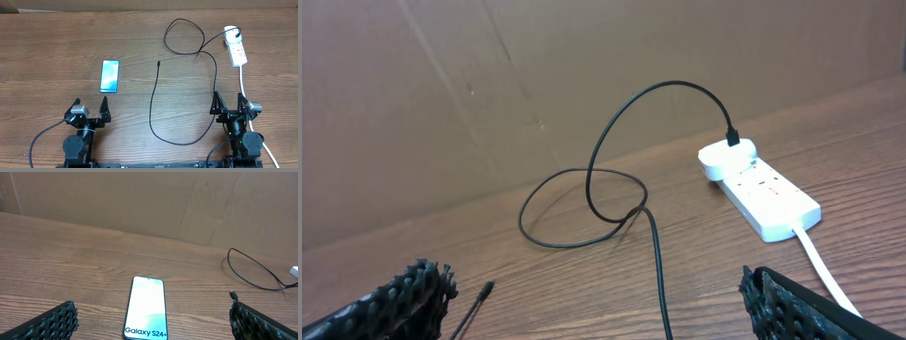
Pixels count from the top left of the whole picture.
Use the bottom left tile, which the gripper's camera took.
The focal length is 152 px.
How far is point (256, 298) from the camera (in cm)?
39.8
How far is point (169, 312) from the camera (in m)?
0.307
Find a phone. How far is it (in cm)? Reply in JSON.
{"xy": [146, 307], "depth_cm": 29.6}
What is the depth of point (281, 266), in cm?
60.4
